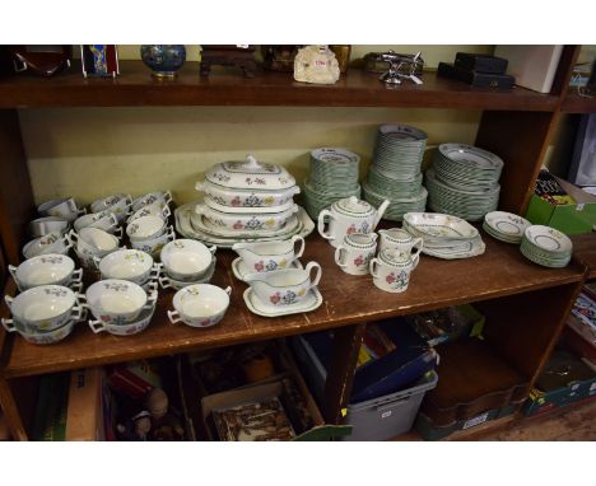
- Measure the straight-line distance from the teapot at (349, 219) to the lidded tureen at (248, 186). Give it in metres. Roughly is fine. Format: JSON
- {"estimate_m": 0.3}
- Point (279, 358) to the small bowl at (119, 300), how far, in metres? Roughly is fine. Format: JSON
- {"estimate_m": 0.8}
- From the camera, how far is point (279, 358), in metres? Roughly is fine. Format: JSON
- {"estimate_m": 2.3}
- Is point (473, 93) less than 4 m out from the lens? Format: JSON
- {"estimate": true}
- Can you tell how far the small bowl at (119, 300) is from the camera, in metres? Roughly is fine. Format: JSON
- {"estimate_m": 1.6}
- Point (75, 90) further away than the teapot at (349, 219)? Format: JSON
- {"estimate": false}
- Estimate the true distance between the tureen lid at (250, 176) and point (317, 131). Give it in metres. Roughly is fine. Format: JSON
- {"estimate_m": 0.4}
